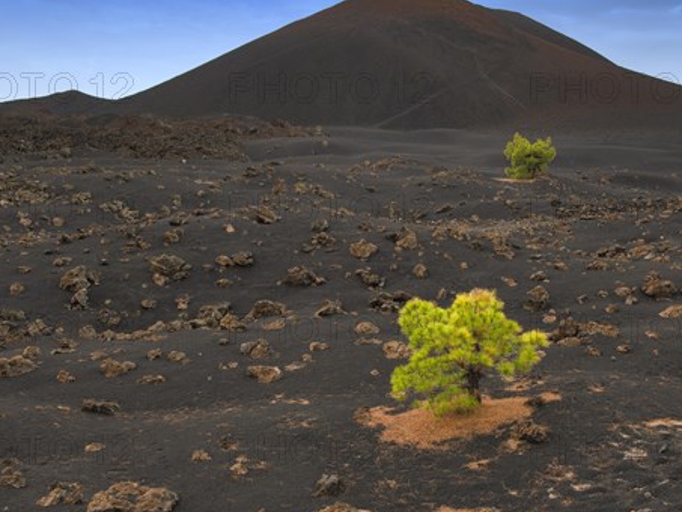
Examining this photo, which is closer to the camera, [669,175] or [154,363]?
[154,363]

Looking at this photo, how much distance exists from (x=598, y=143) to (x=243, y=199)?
3819 centimetres

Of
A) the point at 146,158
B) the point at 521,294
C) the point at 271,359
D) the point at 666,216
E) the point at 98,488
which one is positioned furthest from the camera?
the point at 146,158

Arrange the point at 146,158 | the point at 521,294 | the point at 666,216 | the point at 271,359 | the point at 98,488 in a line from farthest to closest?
the point at 146,158, the point at 666,216, the point at 521,294, the point at 271,359, the point at 98,488

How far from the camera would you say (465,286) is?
700 inches

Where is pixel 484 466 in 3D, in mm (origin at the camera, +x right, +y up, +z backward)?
(1473, -2163, -8743)

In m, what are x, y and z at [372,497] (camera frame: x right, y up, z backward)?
(0.31, -2.36, -8.33)

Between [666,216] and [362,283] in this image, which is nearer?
[362,283]

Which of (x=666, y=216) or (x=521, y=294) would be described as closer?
(x=521, y=294)

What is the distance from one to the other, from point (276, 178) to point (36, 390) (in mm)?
19395

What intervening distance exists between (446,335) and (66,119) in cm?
4907

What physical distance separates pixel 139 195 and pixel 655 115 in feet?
206

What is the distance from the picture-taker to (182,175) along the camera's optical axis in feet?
106

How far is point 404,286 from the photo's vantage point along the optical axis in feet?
58.5

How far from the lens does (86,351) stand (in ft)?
48.2

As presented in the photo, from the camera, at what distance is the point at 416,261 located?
1904cm

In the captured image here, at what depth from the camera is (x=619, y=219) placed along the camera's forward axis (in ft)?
86.3

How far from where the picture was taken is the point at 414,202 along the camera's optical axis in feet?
104

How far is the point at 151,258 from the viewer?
764 inches

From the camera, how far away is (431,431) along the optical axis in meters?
9.76

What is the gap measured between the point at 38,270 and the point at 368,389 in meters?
10.2

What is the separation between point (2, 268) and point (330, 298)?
759cm

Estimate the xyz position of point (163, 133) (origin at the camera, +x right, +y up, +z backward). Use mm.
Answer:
(-9570, 6621, -46392)
